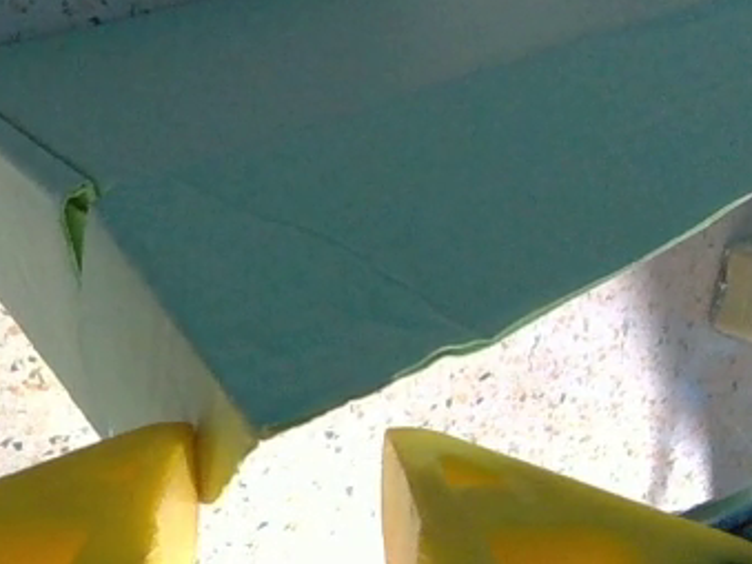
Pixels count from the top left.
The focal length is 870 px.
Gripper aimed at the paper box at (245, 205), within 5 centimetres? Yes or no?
Yes

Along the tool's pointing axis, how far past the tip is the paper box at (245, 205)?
1.0 inches

